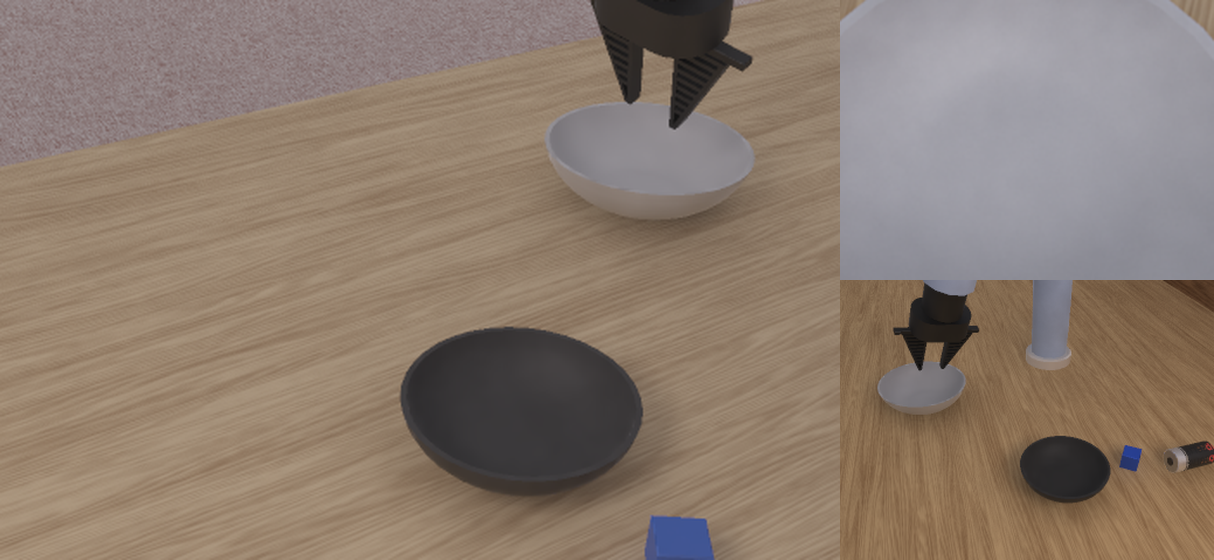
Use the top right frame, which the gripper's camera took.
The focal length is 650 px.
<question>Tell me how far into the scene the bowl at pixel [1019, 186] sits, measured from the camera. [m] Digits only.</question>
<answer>0.203</answer>
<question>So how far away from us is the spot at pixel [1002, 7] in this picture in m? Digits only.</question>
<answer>0.187</answer>
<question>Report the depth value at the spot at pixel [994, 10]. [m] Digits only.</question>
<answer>0.188</answer>
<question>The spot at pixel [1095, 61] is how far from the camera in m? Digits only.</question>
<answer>0.192</answer>
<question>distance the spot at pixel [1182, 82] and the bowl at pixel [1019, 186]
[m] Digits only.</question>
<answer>0.060</answer>
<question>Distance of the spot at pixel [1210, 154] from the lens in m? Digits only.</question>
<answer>0.178</answer>
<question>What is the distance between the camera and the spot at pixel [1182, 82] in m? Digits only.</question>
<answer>0.177</answer>
